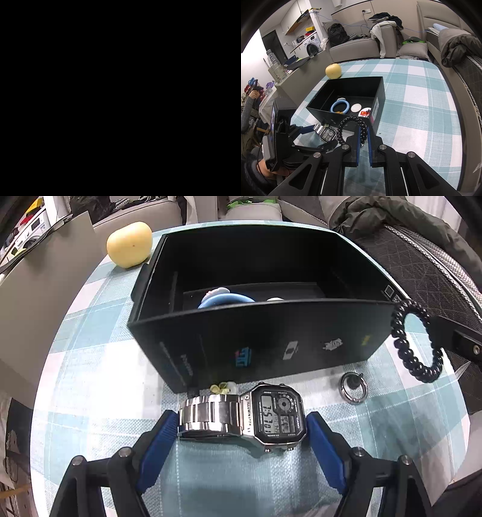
[request] The yellow apple at (333, 70) vs the red-white badge at (364, 113): is the first one farther from the camera? True or false?
[reply] true
[request] Which of pixel (351, 155) and the white disc at (356, 107) is at the front, depth-wise? Tell me briefly.
[reply] Pixel (351, 155), by the look of it.
[request] So how far away from us is pixel (354, 110) in this picture? Round it. Tell me briefly.
[reply] Approximately 25 centimetres.
[request] Determine whether pixel (354, 127) or pixel (356, 46) is closer to the camera. Tell me briefly.
[reply] Pixel (354, 127).
